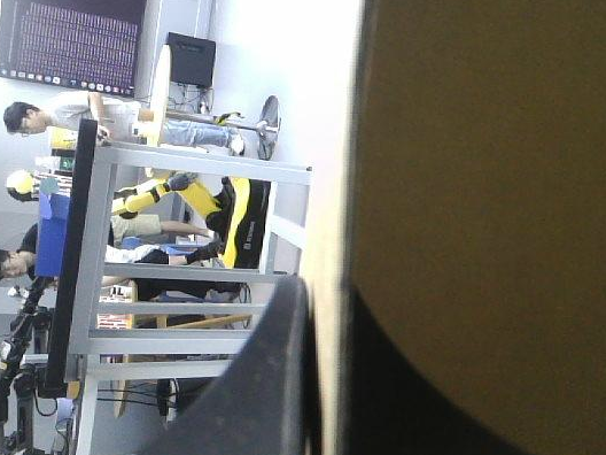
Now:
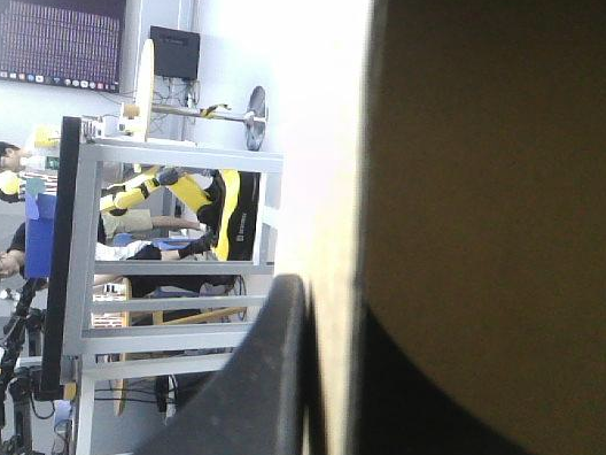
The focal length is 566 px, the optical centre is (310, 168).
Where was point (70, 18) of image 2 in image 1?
[89, 22]
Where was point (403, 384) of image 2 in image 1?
on the gripper
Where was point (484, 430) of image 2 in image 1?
on the gripper
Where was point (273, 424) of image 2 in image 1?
on the gripper
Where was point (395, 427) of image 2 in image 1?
on the gripper
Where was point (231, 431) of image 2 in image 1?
on the gripper
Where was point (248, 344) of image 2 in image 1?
on the gripper
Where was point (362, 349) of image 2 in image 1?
on the gripper
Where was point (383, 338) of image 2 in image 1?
on the gripper
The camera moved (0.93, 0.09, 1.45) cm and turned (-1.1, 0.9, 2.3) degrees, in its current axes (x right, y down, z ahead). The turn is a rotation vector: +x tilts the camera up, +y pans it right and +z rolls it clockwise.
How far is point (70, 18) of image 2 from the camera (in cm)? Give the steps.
In image 1: (89, 22)
Lens distortion: small
Without the rotation = (89, 22) rotated by (1.1, -0.9, -2.3) degrees = (72, 19)
Shift in x = 72 - 70 = 2 px, too small to triangulate
Depth ≈ 453.9 cm
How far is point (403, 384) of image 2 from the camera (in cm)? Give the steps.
In image 1: it moves with the camera, so can't triangulate
Depth ≈ 7.7 cm
